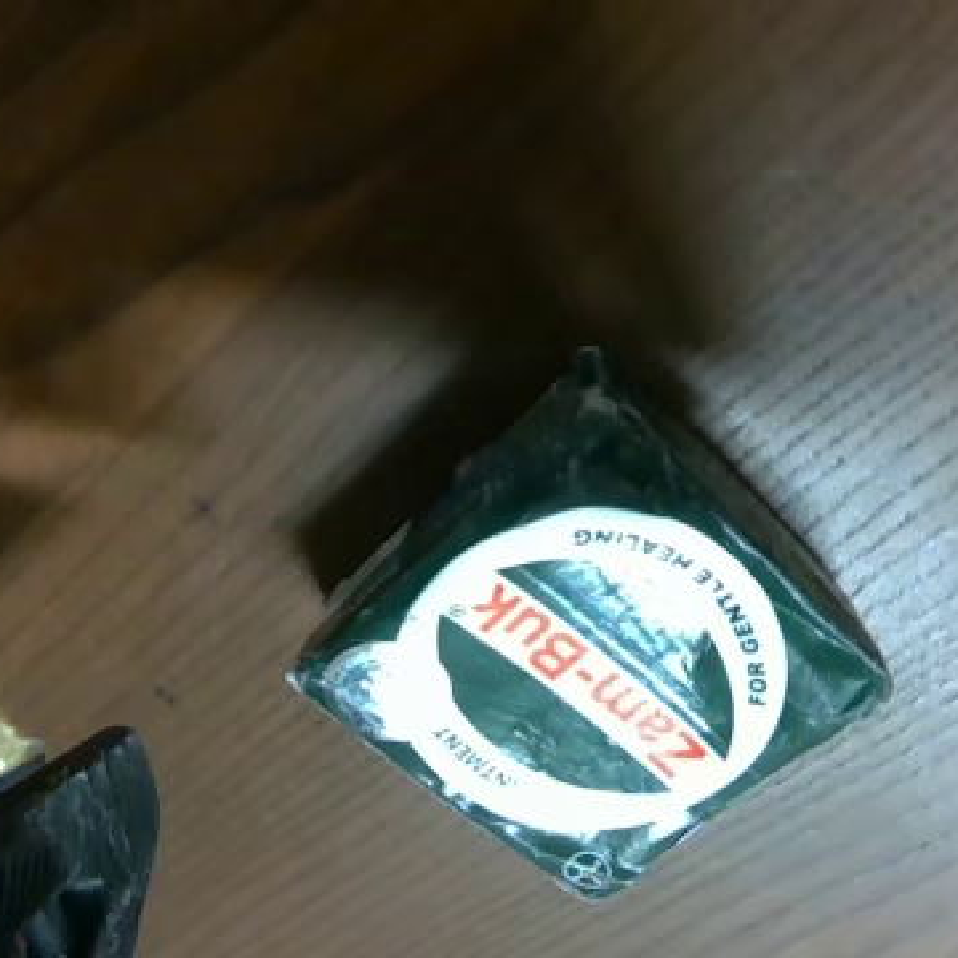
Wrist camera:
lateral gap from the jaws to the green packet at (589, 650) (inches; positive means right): 0.2
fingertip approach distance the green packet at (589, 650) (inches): 1.0
